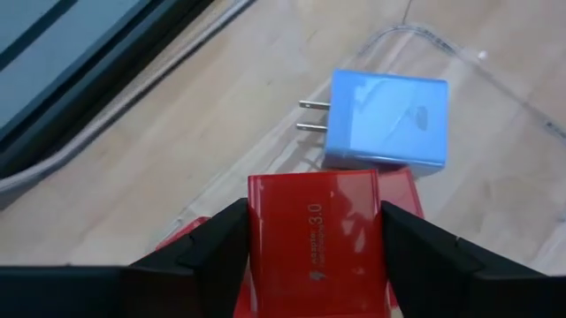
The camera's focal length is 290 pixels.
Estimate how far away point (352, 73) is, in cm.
14.3
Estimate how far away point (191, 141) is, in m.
0.169
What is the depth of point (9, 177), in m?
0.164
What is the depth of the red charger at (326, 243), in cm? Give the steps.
Actual span: about 4.3 cm
Endpoints: (250, 244), (382, 243)
Span in the image = sqrt((382 - 250)^2 + (244 - 243)^2) = 132 px
Distance = focal length * actual span / span in the image = 290 * 4.3 / 132 = 9.4 cm
